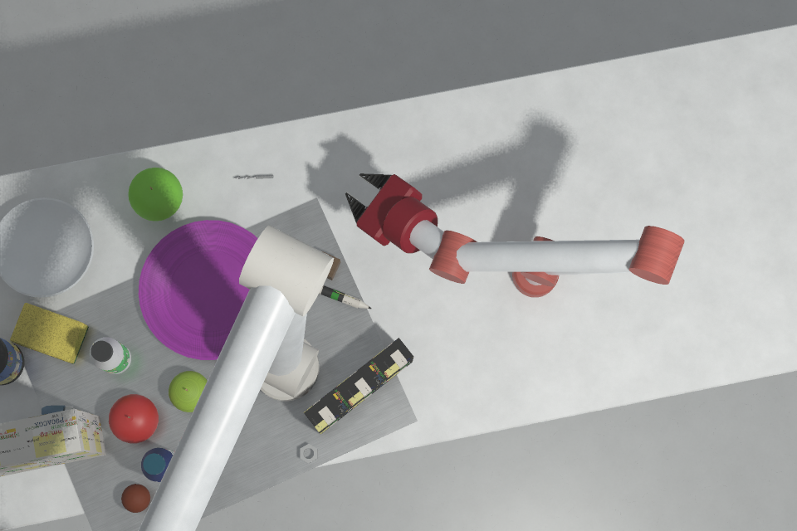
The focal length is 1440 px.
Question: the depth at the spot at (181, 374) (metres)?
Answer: Roughly 2.16 metres

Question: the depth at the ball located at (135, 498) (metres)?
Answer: Roughly 2.13 metres

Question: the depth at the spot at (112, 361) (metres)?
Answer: Roughly 2.11 metres

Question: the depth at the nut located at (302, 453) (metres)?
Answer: Roughly 2.17 metres

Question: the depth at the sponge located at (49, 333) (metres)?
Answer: Roughly 2.17 metres

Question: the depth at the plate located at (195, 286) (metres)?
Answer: Roughly 2.22 metres

